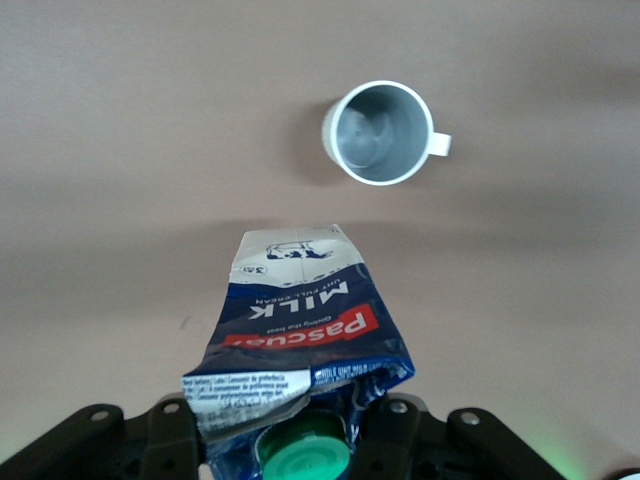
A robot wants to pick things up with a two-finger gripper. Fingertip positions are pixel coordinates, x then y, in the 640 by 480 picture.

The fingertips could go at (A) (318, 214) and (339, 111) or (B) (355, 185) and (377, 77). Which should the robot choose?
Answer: B

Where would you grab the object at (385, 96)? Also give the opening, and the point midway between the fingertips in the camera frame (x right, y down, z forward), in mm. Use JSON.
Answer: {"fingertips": [[371, 187], [377, 78]], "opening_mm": 90, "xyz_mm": [43, -93, 328]}

